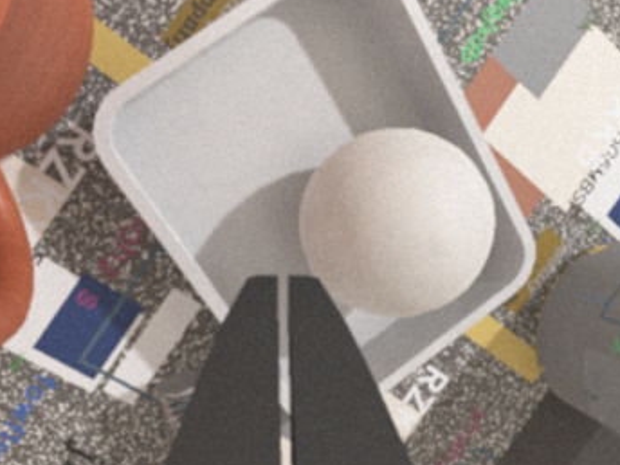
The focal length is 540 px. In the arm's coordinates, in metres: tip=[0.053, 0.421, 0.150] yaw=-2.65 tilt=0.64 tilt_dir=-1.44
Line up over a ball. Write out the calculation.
Ball: pixel (397, 222)
Going straight down, the gripper lands at: (208, 214)
Offset right in the image ≈ 0.040 m
Offset up in the image ≈ 0.005 m
Image right, in the arm's axes = (cos(yaw), sin(yaw)) = (cos(-2.65), sin(-2.65)) = (-0.882, -0.472)
Image up, in the arm's axes = (-sin(yaw), cos(yaw)) = (0.472, -0.882)
Move = offset right · image right + offset up · image up = 0.040 · (-0.882, -0.472) + 0.005 · (0.472, -0.882) = (-0.033, -0.023) m
Goal = tip + move = (0.053, 0.421) + (-0.033, -0.023) = (0.020, 0.398) m
Length of the move = √((-0.033)² + (-0.023)²) = 0.040 m
Already lined up (within 0.02 m)? 0.040 ≥ 0.02, so no
